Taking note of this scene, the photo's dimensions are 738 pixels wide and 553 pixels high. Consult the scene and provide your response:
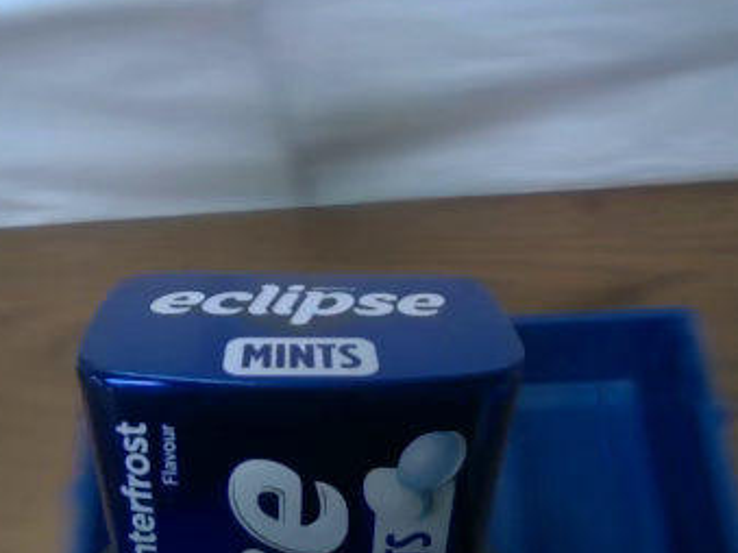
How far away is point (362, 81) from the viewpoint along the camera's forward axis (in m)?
0.366

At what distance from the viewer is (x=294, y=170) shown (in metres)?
0.432

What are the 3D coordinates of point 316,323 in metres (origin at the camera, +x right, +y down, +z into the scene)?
(-0.005, 0.004, 0.065)

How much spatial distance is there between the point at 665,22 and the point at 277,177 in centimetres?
22.0

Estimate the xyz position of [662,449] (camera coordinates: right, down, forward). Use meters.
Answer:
(0.149, 0.089, 0.371)

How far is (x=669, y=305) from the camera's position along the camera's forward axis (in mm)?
443

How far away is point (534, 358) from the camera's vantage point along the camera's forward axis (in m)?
0.383

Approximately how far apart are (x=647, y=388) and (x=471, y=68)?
19.2 cm

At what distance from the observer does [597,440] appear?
0.400 m

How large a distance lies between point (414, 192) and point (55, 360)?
253mm

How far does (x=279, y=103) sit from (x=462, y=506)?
1.115ft

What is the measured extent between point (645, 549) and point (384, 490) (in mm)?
363

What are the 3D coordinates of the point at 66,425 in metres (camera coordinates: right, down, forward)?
(-0.186, 0.092, 0.420)

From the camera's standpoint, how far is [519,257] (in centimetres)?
46.4

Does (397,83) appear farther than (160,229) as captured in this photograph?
No

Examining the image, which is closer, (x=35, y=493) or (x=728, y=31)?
(x=728, y=31)

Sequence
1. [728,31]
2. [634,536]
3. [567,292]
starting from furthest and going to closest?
1. [567,292]
2. [634,536]
3. [728,31]

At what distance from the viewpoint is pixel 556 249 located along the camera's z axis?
465 mm

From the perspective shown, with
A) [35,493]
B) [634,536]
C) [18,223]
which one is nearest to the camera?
[634,536]

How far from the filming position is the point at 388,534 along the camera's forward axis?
0.201ft

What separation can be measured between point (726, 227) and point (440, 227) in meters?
0.177

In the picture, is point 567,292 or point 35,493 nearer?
point 35,493

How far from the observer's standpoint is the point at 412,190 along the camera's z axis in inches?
17.98
